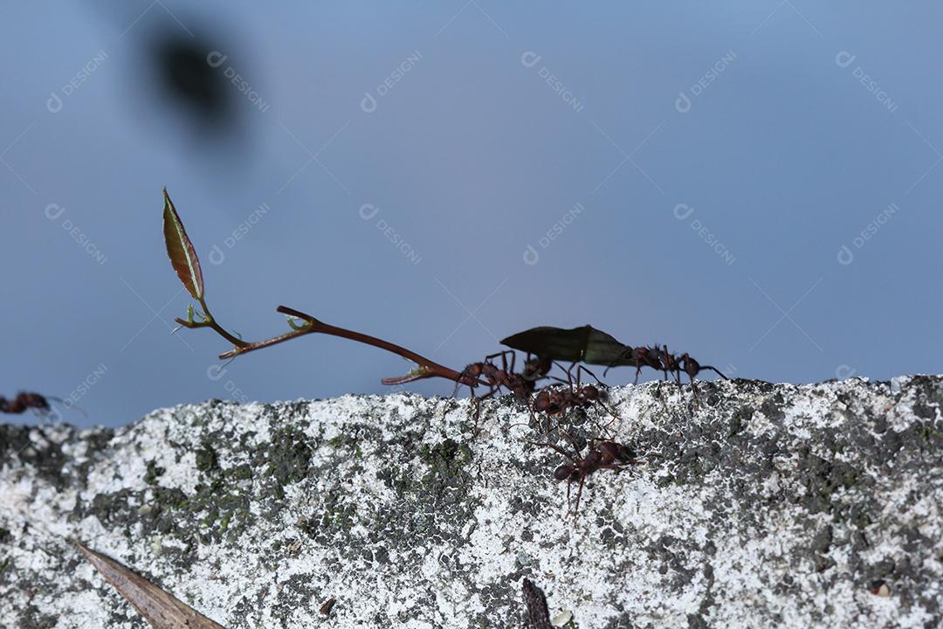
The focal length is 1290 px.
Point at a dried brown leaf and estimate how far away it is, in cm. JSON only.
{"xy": [181, 251], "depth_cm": 15.1}
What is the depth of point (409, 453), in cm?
14.3
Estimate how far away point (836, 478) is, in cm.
13.4
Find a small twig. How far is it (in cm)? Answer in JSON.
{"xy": [352, 335], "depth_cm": 15.2}
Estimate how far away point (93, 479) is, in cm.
14.5
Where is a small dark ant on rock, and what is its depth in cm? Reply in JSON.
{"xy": [589, 464], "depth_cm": 13.8}
